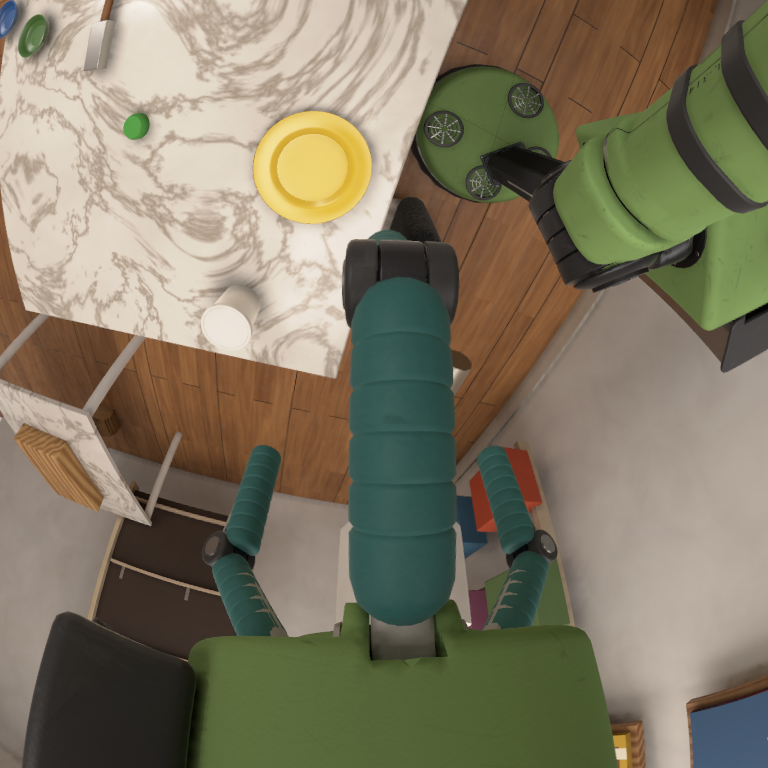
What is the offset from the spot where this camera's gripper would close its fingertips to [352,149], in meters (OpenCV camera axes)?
(-0.049, -0.379, 0.328)

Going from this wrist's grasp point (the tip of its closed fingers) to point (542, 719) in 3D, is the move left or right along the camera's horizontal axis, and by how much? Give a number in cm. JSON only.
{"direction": "right", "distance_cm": 1.9}

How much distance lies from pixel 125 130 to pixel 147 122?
0.045 metres

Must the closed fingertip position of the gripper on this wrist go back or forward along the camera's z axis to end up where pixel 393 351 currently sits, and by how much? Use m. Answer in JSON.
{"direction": "back", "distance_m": 0.090}

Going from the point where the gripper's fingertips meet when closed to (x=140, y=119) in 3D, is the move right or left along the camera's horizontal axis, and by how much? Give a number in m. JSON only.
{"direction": "left", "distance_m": 0.421}

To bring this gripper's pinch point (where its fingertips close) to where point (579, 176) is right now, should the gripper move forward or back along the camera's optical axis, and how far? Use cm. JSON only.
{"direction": "forward", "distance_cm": 3.1}

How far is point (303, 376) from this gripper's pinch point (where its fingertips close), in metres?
1.968

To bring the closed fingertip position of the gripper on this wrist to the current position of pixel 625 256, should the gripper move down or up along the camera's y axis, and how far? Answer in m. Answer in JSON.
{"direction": "up", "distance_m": 0.091}

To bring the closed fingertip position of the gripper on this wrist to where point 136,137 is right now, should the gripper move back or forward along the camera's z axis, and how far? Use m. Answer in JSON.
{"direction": "forward", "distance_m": 0.256}

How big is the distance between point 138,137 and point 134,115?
1.77 inches

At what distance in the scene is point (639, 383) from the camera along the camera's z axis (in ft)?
3.918

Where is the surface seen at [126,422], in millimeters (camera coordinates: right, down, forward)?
(-2205, 330, 2375)

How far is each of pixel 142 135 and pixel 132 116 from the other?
1.77 inches

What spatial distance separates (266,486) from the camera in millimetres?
126

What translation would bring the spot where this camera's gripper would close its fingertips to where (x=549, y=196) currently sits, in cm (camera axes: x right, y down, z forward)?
(12.6, -14.9, 8.2)

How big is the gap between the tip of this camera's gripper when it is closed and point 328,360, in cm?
66.3

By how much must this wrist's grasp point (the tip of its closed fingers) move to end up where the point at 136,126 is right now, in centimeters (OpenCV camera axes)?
(-43.1, -45.7, 24.0)

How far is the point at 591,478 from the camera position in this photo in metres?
1.357

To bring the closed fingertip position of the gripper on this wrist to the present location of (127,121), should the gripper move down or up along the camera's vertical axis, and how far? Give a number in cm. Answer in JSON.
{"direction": "up", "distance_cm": 46.9}

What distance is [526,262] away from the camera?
1.527m
